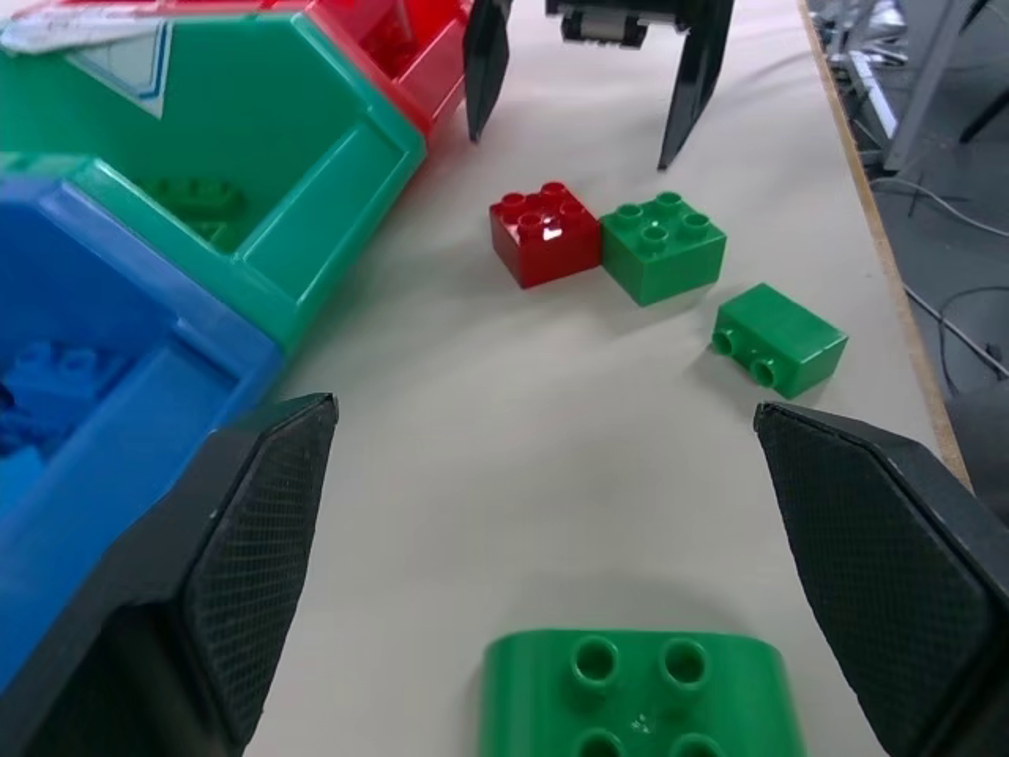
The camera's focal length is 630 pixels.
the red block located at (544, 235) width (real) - 0.039m
